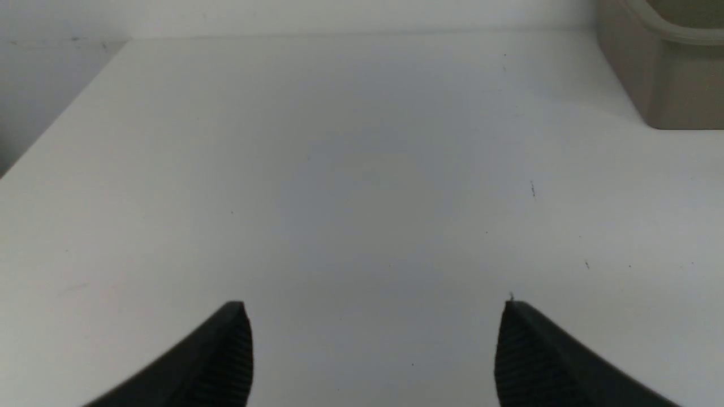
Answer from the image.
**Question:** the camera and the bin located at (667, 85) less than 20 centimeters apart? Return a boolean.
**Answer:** False

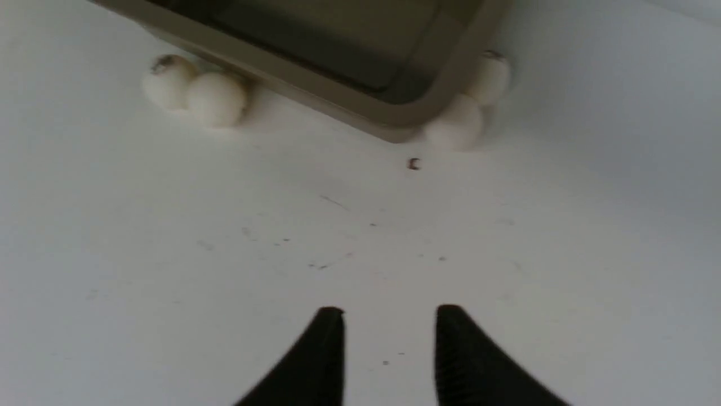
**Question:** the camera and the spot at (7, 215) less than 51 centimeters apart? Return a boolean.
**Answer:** True

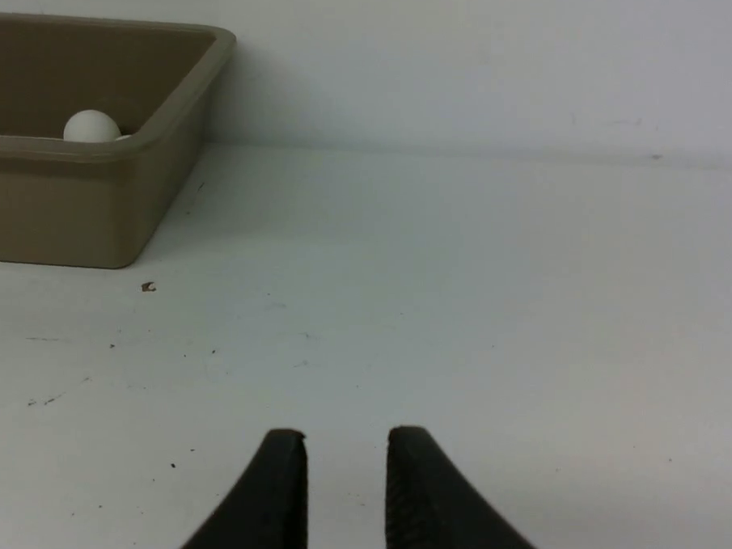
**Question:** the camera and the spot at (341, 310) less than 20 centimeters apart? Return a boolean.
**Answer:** False

